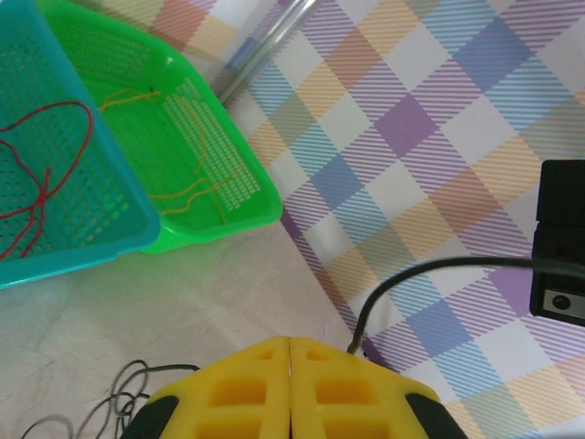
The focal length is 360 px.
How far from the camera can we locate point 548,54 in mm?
559

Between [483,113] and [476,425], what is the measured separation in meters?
0.571

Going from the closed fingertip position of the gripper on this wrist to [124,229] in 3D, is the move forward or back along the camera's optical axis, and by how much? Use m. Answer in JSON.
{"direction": "forward", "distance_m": 0.252}

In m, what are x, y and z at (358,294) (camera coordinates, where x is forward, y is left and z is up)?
(0.754, -0.150, -0.154)

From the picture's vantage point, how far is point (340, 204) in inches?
29.78

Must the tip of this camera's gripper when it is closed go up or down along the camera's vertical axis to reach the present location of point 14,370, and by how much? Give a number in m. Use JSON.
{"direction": "down", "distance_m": 0.086}

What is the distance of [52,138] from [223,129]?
267 mm

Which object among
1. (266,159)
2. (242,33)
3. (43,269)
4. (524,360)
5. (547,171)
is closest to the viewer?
(547,171)

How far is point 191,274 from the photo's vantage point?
1.577 ft

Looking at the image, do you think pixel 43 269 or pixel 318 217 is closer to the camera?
pixel 43 269

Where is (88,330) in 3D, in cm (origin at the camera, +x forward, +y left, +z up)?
(34.4, 19.2, -10.6)

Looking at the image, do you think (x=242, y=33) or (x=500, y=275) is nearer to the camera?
(x=500, y=275)

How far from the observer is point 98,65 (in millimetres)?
543

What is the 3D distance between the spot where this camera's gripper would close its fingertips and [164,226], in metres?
0.299

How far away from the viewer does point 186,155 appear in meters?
0.615

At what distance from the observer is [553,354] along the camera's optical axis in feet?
1.959

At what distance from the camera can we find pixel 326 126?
75.6 centimetres

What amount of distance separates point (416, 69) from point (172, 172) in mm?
476

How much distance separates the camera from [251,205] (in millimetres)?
579

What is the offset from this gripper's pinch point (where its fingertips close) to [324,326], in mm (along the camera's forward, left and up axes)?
(541, -64, -151)

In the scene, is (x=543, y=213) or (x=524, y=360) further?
(x=524, y=360)

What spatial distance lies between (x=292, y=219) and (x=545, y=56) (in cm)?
53.5

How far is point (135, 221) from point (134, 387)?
0.526ft

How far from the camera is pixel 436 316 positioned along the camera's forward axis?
2.239ft

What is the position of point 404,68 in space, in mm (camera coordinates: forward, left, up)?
(669, -220, 286)

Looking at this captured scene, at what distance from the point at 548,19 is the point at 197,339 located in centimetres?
69.9

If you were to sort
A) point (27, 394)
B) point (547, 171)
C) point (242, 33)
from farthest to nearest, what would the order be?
point (242, 33) > point (27, 394) > point (547, 171)
